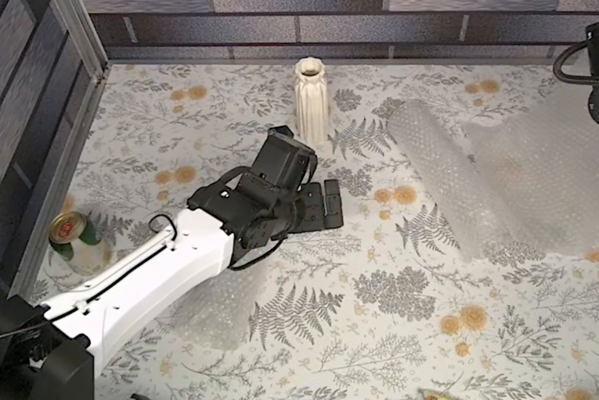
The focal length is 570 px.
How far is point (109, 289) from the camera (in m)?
0.48
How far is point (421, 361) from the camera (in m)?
0.85
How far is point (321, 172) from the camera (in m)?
1.05
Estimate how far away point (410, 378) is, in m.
0.83
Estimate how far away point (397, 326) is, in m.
0.88
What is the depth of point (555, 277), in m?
0.93
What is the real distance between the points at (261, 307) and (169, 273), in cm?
41.9
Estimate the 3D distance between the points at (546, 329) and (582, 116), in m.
0.46
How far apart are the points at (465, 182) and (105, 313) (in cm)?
63.5
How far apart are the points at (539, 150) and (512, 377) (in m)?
0.38
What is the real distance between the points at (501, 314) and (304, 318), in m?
0.31
